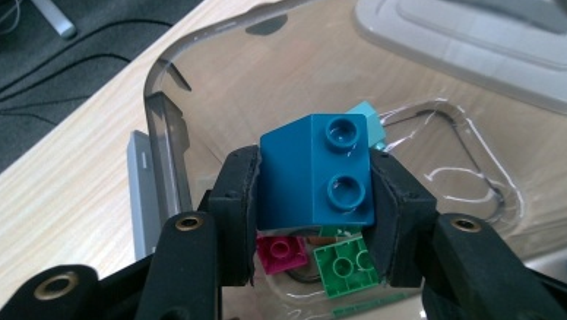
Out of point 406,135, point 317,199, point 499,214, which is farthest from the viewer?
point 406,135

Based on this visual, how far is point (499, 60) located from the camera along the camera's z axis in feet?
0.92

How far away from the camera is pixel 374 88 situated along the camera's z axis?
29.3cm

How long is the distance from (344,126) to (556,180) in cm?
24.2

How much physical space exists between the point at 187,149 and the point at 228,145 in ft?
0.24

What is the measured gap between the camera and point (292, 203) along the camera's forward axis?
9.0 centimetres

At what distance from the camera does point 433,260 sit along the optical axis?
71 mm

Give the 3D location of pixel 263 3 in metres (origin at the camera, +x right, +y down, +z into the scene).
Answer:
(-0.023, -0.180, 0.363)

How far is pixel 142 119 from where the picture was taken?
1.040ft

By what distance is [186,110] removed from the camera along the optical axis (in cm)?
18.3

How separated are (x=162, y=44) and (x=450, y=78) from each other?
30.3 cm

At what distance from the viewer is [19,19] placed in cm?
141.6

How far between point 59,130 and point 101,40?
1189 millimetres

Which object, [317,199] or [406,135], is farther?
[406,135]

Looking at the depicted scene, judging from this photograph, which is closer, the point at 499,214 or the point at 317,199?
the point at 317,199

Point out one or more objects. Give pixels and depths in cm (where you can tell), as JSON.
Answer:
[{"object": "green brick", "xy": [347, 268], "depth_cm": 20.9}, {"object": "magenta brick", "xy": [285, 252], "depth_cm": 22.1}, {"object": "clear plastic bin", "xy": [183, 63]}, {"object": "dark blue sloped brick", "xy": [314, 174], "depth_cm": 8.8}, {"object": "light teal brick", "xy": [368, 122]}]

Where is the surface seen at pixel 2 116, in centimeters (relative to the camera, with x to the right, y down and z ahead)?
(-107.1, -16.7, 118.6)

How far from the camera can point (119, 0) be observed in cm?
138.1
